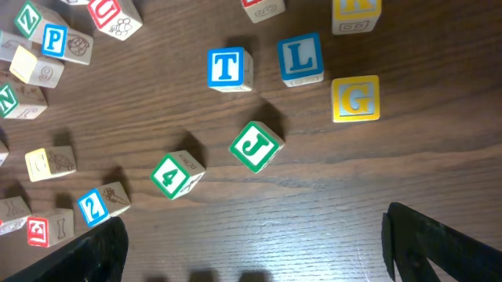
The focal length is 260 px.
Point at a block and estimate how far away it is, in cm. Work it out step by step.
Location: (256, 145)
Edges: (240, 132), (272, 159)
Span in pixels = √((272 − 240)² + (159 − 132)²) = 42 px
True span ≈ 3.2 cm
Distance from the camera = focal length × true span ÷ span in pixels = 260 × 3.2 ÷ 42 = 19.8 cm
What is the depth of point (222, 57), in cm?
19.9
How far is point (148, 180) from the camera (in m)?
0.259
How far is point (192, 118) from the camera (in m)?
0.242
